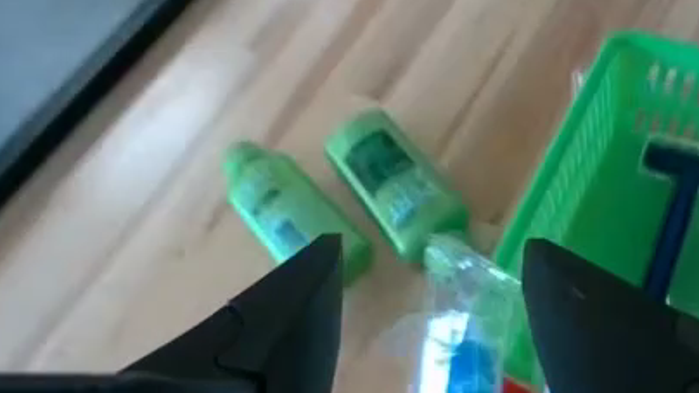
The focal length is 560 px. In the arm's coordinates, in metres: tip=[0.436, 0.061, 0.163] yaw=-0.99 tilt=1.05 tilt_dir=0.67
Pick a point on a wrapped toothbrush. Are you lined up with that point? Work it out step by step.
Wrapped toothbrush: at (464, 360)
Going straight down, the gripper lands at: (451, 361)
Error right in the image ~ 0.004 m
Error up in the image ~ 0.000 m
Image right, in the arm's axes = (cos(yaw), sin(yaw)) = (cos(-0.99), sin(-0.99)) = (0.549, -0.836)
Image up, in the arm's axes = (-sin(yaw), cos(yaw)) = (0.836, 0.549)
Move = error right * image right + error up * image up = 0.004 * (0.549, -0.836) + 0.000 * (0.836, 0.549) = (0.002, -0.003) m
Goal = tip + move = (0.436, 0.061) + (0.002, -0.003) = (0.438, 0.058) m
Length of the move = sqrt(0.002**2 + (-0.003)**2) = 0.004 m
Lined up (within 0.02 m)? 0.004 < 0.02, so yes
